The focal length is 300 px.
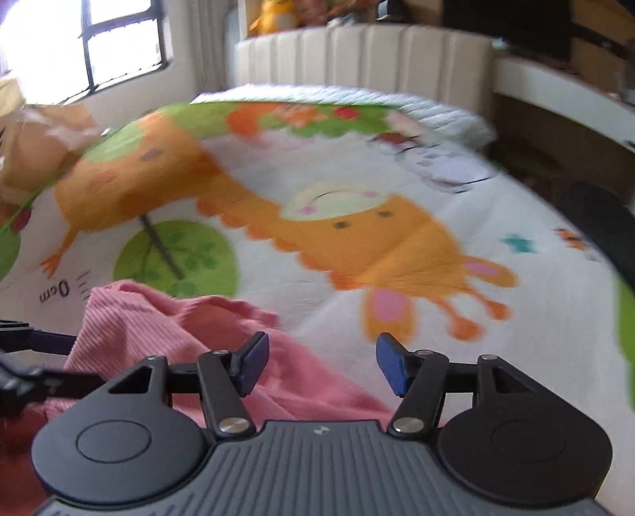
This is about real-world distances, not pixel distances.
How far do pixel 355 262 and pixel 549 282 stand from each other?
211 mm

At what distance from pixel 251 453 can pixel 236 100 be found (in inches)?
24.00

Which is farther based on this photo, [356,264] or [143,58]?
[143,58]

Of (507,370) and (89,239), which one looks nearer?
(507,370)

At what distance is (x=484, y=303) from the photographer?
23.4cm

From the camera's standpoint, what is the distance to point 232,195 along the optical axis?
367 millimetres

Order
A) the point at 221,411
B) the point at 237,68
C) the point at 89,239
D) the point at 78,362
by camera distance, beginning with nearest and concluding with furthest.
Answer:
the point at 221,411, the point at 78,362, the point at 89,239, the point at 237,68

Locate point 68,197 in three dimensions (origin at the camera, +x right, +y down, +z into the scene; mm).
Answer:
(-334, -100, 280)

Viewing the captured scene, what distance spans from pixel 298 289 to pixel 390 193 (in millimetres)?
208

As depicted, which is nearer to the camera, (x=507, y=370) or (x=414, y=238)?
(x=507, y=370)

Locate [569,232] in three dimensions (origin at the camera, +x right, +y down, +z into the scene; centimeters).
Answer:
(35.0, -5.8, 31.0)

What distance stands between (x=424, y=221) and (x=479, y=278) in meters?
0.106

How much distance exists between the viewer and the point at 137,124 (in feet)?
1.323

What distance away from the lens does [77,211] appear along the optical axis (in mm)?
278

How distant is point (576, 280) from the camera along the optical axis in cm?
24.3

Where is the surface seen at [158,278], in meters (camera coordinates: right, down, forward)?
(-0.163, 0.005, 0.269)

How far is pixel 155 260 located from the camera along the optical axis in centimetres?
28.3

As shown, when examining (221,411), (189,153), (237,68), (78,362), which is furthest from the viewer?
(237,68)

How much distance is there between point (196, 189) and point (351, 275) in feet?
0.775

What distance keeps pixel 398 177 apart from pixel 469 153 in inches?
9.24

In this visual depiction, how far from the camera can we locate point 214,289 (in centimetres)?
26.0

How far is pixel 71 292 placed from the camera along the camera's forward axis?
0.234 m

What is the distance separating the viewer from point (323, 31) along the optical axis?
3.388ft
